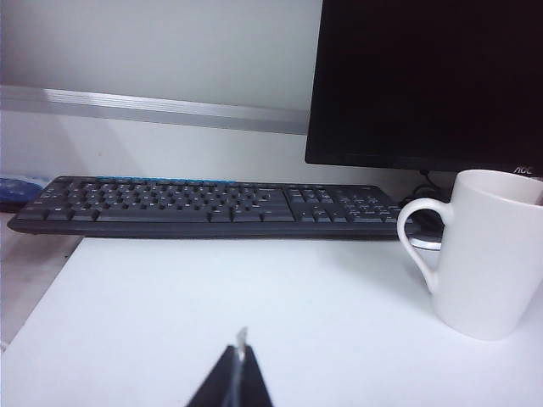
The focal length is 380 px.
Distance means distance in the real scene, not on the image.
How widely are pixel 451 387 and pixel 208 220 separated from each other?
26.3 cm

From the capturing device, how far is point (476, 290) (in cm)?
30.1

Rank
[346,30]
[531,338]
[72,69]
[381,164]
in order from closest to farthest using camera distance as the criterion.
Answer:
[531,338] → [346,30] → [381,164] → [72,69]

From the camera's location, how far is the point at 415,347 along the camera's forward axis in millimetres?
298

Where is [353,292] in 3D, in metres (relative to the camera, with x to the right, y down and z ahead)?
(0.069, 0.082, 0.355)

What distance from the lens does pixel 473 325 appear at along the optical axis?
31.3 cm

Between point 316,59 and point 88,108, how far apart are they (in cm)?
35.6

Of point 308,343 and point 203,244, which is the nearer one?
point 308,343

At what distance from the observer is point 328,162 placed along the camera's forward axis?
453mm

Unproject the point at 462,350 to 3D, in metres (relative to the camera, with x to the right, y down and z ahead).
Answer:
(0.143, 0.114, 0.301)

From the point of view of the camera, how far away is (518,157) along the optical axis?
46.3 centimetres

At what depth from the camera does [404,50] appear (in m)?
0.405

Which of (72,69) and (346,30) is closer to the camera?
(346,30)

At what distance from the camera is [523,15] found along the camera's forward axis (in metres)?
0.396

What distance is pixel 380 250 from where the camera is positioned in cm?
43.5

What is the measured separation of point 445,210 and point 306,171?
13.14 inches

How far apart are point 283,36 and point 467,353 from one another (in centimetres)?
47.1

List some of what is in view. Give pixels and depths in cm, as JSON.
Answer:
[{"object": "cup", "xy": [492, 254], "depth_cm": 28.6}, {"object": "black keyboard", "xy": [204, 203], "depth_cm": 44.1}]
